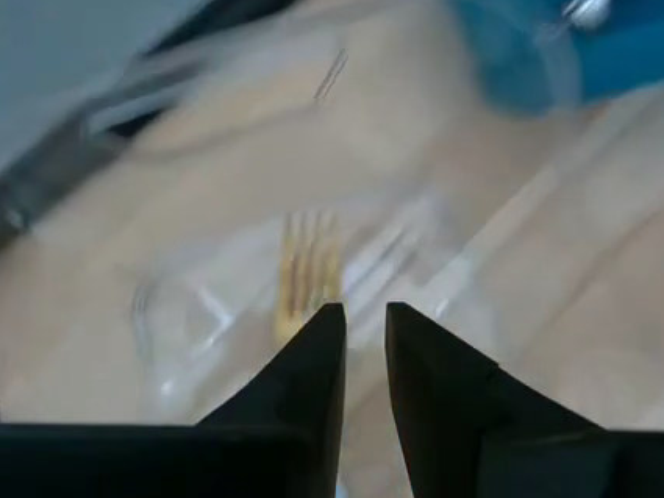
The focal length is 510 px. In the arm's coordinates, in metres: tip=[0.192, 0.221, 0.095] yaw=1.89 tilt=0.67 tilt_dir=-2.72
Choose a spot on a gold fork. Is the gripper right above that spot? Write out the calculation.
Gold fork: pixel (308, 269)
Spot straight below the gripper: (363, 358)
Error right in the image: about -0.023 m
Error up in the image: about 0.037 m
Image right, in the arm's axes = (cos(yaw), sin(yaw)) = (cos(1.89), sin(1.89)) = (-0.314, 0.949)
Image up, in the arm's axes = (-sin(yaw), cos(yaw)) = (-0.949, -0.314)
Move = error right * image right + error up * image up = -0.023 * (-0.314, 0.949) + 0.037 * (-0.949, -0.314) = (-0.028, -0.033) m
New position = tip + move = (0.192, 0.221) + (-0.028, -0.033) = (0.164, 0.188) m
Length of the move = sqrt((-0.028)^2 + (-0.033)^2) = 0.043 m
Lined up (within 0.02 m)? 0.043 >= 0.02, so no
